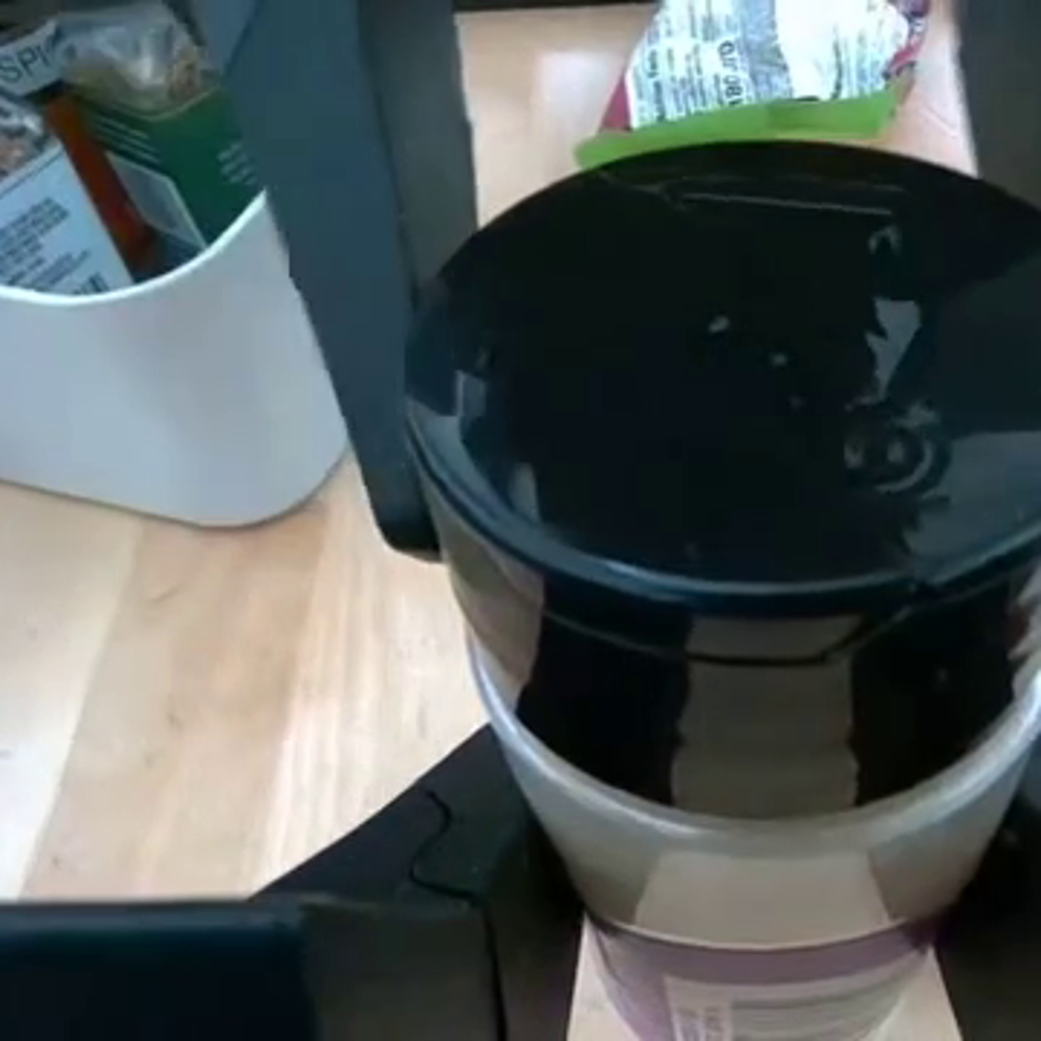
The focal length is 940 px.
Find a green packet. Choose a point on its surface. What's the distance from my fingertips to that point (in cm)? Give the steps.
Where the fingertips would meet: pixel (731, 694), depth: about 11.0 cm
Green packet: pixel (747, 70), depth: about 30.4 cm
Ahead = object depth - fingertip depth = 30.4 - 11.0 = 19.4 cm
Right of the fingertips: about 2.4 cm
Down from the fingertips: about -16.9 cm
Distance = sqrt(ahead^2 + right^2 + down^2) = sqrt(19.4^2 + 2.4^2 + (-16.9)^2) = 25.8 cm
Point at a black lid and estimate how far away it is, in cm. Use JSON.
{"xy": [773, 362], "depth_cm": 5.5}
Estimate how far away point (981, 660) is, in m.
0.050
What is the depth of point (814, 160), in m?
0.068
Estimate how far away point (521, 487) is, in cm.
5.0
